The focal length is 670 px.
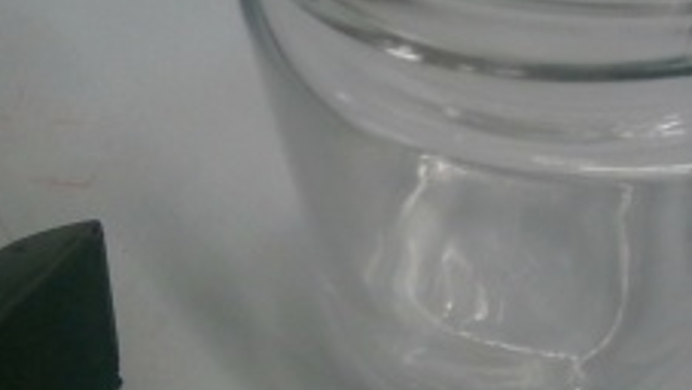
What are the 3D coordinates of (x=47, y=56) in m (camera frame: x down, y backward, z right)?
(-0.046, -0.223, -0.098)

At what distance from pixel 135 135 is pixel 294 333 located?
0.272ft

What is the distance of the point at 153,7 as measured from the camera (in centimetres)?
23.3

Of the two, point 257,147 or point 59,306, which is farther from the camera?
point 257,147

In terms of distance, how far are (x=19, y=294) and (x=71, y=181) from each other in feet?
0.418

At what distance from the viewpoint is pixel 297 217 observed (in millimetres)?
173

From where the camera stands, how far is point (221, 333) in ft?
0.511

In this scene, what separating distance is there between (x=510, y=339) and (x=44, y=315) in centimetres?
10.2

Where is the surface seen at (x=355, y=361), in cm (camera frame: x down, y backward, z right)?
(3.7, -14.8, 0.2)

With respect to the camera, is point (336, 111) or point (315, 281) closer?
point (315, 281)

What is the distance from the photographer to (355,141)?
186mm

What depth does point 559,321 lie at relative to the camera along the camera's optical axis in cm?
14.5

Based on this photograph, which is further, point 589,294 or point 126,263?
point 126,263

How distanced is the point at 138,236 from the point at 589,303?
0.372 feet

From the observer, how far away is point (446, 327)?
0.480 feet

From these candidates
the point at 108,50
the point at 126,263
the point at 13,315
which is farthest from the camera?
the point at 108,50

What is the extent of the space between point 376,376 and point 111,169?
98mm

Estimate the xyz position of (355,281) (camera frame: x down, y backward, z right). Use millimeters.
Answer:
(21, -160, 2)

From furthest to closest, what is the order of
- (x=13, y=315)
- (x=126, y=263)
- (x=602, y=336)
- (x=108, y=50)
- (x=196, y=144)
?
(x=108, y=50), (x=196, y=144), (x=126, y=263), (x=602, y=336), (x=13, y=315)

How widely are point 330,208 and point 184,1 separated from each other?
0.106 m

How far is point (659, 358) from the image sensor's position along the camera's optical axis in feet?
0.454

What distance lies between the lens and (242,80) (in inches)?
8.13

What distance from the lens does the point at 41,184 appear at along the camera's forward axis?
0.624 feet
